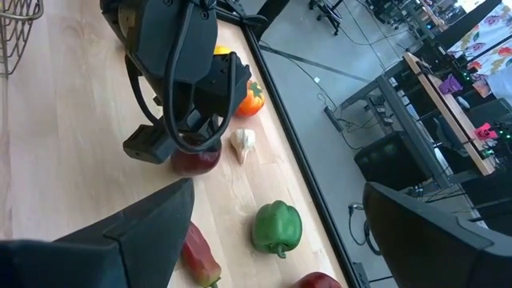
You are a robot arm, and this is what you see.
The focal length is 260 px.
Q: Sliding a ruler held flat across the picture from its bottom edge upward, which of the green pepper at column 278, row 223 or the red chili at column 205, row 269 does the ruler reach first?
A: The red chili
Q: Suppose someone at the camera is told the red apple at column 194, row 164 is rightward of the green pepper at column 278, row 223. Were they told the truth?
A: No
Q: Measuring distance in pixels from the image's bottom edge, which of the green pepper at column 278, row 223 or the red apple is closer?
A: The green pepper
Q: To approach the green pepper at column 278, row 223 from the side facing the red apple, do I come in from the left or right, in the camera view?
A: Left
